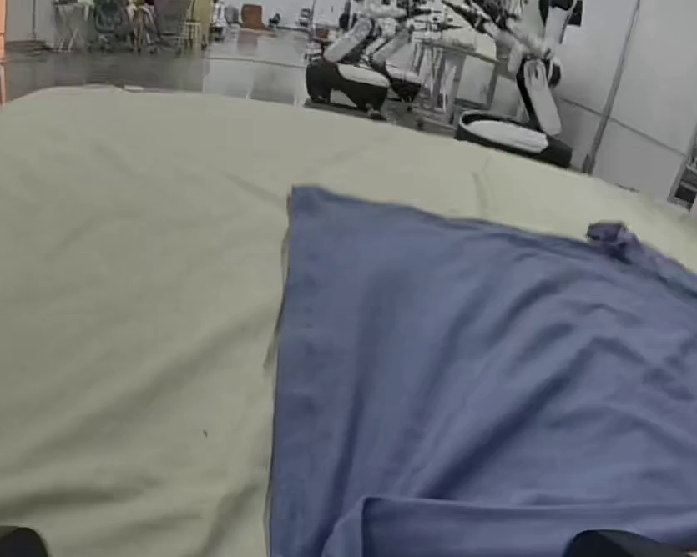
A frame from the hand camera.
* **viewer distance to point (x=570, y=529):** 217 mm
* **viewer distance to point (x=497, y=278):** 466 mm
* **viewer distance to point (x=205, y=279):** 356 mm
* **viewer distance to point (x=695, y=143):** 2469 mm
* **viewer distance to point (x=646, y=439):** 295 mm
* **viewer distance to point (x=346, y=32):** 3788 mm
